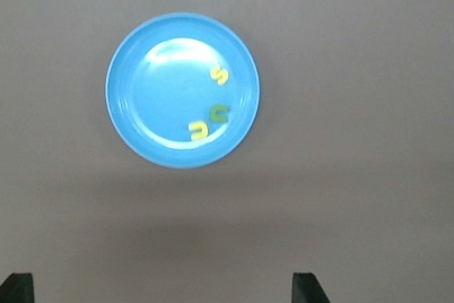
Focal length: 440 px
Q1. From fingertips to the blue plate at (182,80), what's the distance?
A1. 42.7 centimetres

